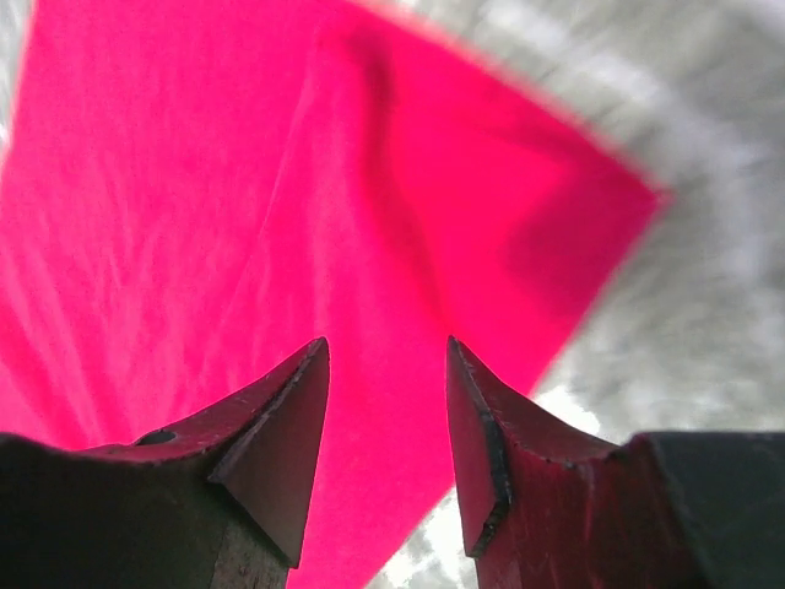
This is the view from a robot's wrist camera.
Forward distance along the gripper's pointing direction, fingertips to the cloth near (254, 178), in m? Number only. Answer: 0.099
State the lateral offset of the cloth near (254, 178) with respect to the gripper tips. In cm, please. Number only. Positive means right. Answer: -6.3
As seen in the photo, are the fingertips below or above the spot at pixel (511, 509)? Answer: above
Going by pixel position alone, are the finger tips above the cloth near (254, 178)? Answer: no
